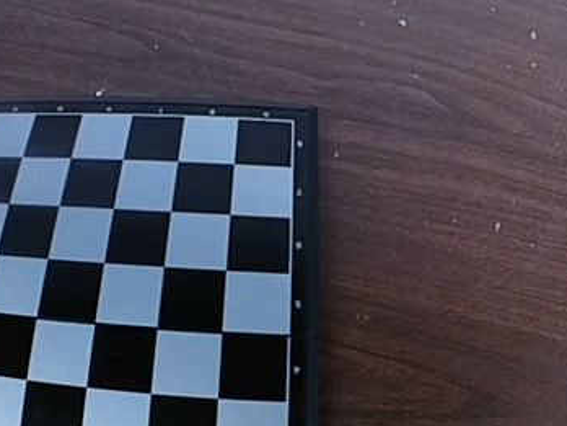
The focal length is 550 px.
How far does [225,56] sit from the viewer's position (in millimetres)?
366

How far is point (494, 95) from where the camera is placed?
1.203ft

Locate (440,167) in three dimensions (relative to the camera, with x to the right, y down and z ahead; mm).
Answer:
(97, -28, 334)

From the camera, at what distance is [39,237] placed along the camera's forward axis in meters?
0.277

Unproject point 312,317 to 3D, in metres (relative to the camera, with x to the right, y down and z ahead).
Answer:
(0.014, 0.051, 0.268)

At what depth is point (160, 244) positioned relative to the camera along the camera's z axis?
0.280 meters

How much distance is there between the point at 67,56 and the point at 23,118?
0.070 meters

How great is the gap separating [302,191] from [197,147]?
64 mm

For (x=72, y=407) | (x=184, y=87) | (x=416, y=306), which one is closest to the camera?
(x=72, y=407)

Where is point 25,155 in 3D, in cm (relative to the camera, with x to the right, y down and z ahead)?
(-15.2, -3.4, 30.1)

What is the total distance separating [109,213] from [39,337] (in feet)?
0.249

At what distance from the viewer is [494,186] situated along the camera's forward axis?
330 millimetres

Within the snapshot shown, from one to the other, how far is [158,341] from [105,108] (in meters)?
0.148

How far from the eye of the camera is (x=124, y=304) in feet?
0.866

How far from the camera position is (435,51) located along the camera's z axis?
382 millimetres

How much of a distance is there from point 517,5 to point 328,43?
181 mm

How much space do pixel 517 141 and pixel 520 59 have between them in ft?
0.271

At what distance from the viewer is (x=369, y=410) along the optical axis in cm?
26.3

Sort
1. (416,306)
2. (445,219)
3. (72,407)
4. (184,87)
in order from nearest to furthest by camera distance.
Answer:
(72,407)
(416,306)
(445,219)
(184,87)

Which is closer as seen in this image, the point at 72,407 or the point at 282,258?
the point at 72,407

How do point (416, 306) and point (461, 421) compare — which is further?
point (416, 306)

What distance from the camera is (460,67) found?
376 mm

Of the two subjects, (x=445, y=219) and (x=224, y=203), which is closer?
(x=224, y=203)
